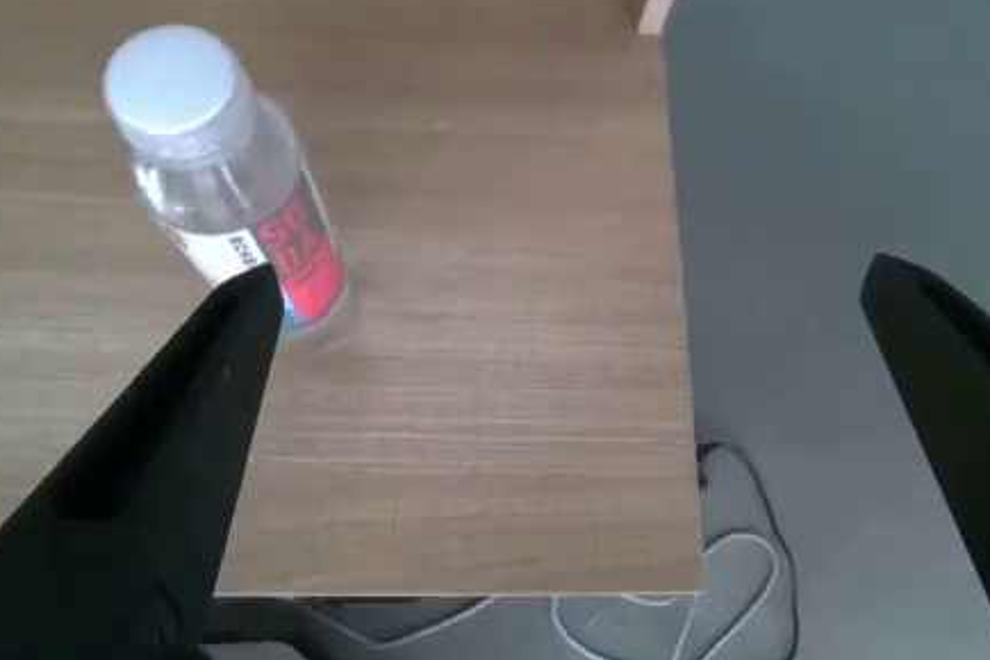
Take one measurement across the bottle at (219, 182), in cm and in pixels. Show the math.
Actual size: about 5.3 cm
Edges: (150, 210), (300, 151)
Apparent size = sqrt((300 - 150)^2 + (210 - 151)^2) = 161 px
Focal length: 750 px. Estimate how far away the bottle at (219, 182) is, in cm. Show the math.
Depth = focal length * actual size / apparent size = 750 * 5.3 / 161 = 24.7 cm
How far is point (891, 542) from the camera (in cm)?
111.2
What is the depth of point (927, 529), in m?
1.121
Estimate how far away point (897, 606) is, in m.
1.093
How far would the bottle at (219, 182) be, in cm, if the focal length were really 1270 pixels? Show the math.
Depth = focal length * actual size / apparent size = 1270 * 5.3 / 161 = 41.8 cm
